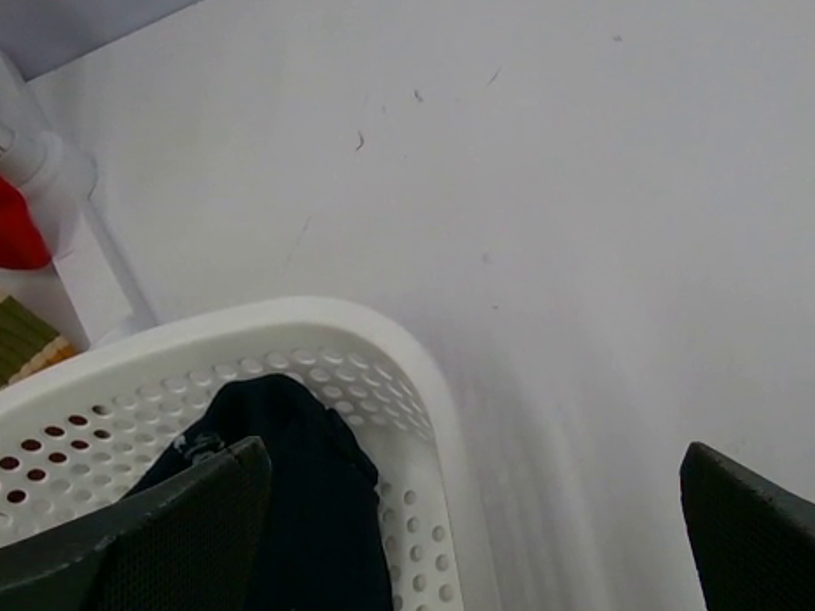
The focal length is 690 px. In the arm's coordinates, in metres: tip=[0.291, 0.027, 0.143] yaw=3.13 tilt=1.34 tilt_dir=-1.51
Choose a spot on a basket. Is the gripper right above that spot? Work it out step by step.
Basket: at (53, 449)
Spot straight below the gripper: (585, 569)
Gap right in the picture: about -0.205 m
Gap up in the picture: about 0.048 m
Picture right, in the arm's axes = (cos(yaw), sin(yaw)) = (cos(3.13), sin(3.13)) = (-1.000, 0.012)
Picture up, in the arm's axes = (-sin(yaw), cos(yaw)) = (-0.012, -1.000)
Move = gap right * picture right + gap up * picture up = -0.205 * (-1.000, 0.012) + 0.048 * (-0.012, -1.000) = (0.204, -0.050) m
Goal = tip + move = (0.291, 0.027) + (0.204, -0.050) = (0.495, -0.023) m
Distance to move = sqrt(0.204^2 + (-0.050)^2) = 0.210 m
Lined up (within 0.02 m)? 0.210 >= 0.02, so no
